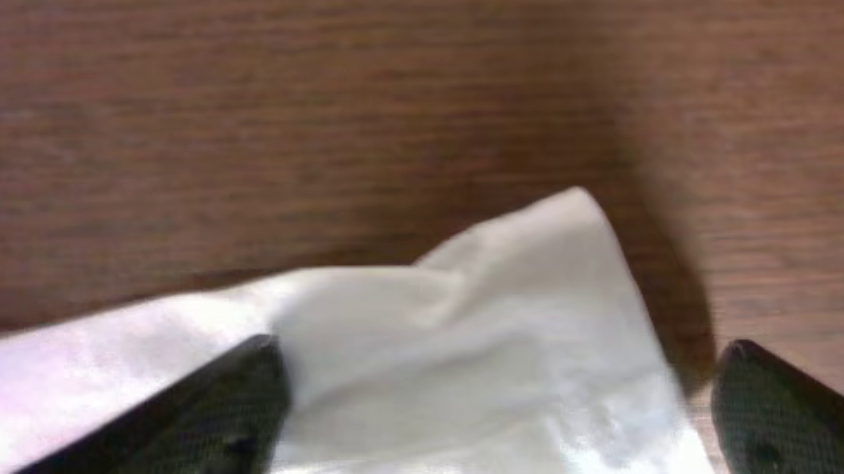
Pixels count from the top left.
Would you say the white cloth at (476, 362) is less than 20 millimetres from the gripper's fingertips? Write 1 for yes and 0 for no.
1
